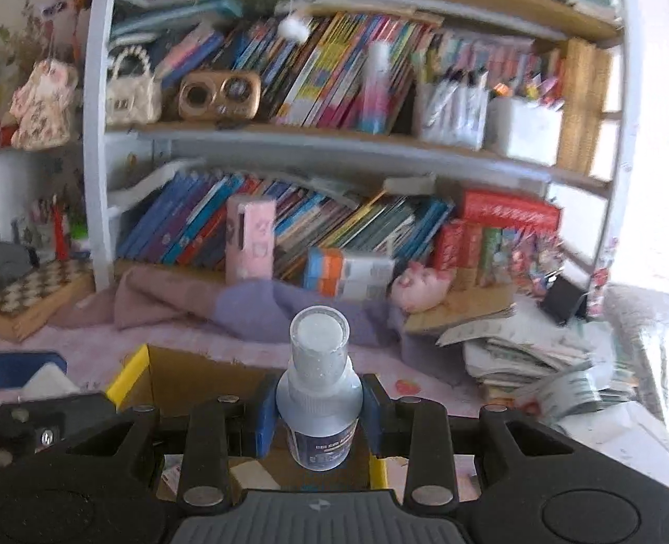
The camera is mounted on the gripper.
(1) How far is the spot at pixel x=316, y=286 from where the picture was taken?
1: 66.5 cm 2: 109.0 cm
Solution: 1
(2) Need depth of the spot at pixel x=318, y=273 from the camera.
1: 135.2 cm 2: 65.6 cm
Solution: 2
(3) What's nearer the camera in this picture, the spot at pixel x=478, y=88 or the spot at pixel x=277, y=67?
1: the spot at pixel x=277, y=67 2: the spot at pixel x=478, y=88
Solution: 2
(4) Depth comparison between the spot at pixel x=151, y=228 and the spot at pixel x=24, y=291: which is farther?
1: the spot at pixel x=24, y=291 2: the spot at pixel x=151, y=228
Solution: 2
